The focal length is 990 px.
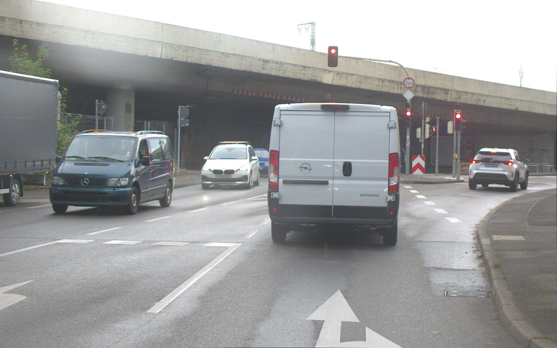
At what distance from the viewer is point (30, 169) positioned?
24.6 m

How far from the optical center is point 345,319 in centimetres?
937

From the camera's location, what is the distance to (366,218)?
15.0m

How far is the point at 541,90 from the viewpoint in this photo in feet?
241

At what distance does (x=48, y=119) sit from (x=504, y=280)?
54.3 ft

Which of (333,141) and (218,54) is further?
(218,54)

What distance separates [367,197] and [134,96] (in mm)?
38498

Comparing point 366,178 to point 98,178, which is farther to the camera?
point 98,178

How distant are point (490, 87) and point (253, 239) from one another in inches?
2214

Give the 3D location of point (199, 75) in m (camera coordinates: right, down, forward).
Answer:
(-4.21, -5.10, 53.95)

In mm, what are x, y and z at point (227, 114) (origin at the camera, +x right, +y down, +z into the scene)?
(-3763, -4192, 75673)

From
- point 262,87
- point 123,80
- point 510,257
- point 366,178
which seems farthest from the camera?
point 262,87

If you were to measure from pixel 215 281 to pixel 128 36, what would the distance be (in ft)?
122

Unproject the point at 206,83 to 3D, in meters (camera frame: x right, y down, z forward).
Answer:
(-3.85, -4.70, 54.35)

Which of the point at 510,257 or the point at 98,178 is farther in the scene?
the point at 98,178

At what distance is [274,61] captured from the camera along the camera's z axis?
54.3m

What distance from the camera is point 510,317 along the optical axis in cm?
939

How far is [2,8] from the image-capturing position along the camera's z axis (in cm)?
4286

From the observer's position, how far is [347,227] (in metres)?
15.0

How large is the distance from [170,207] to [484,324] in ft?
52.3

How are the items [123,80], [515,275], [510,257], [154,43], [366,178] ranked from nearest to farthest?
[515,275] → [510,257] → [366,178] → [154,43] → [123,80]

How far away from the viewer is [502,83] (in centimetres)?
6970

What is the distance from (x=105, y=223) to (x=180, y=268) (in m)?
6.88
